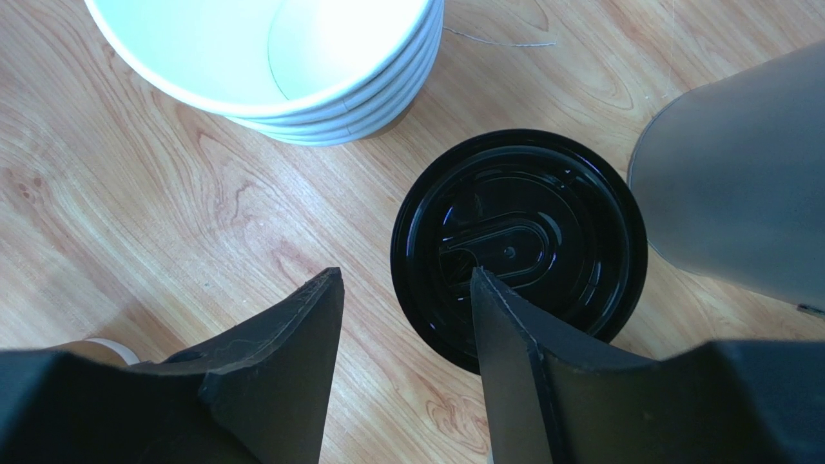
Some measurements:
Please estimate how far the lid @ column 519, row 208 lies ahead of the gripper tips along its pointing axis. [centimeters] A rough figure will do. 3 cm
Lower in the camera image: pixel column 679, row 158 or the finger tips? the finger tips
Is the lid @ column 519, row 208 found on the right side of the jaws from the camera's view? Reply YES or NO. YES
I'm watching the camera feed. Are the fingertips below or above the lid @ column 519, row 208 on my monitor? below
